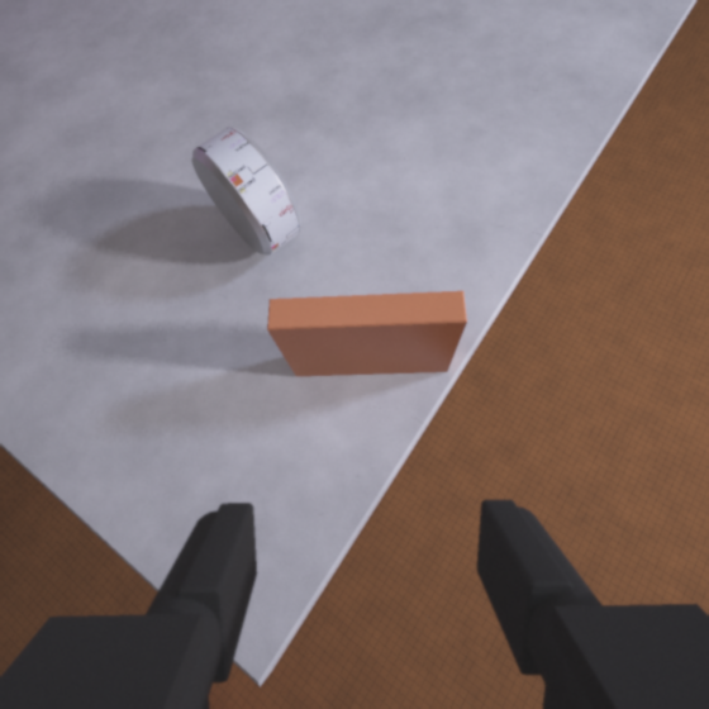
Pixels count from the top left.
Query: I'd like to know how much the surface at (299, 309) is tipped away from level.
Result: 0°
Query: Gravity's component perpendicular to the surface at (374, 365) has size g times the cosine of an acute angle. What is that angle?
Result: 90°
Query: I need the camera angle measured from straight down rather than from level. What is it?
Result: 22°
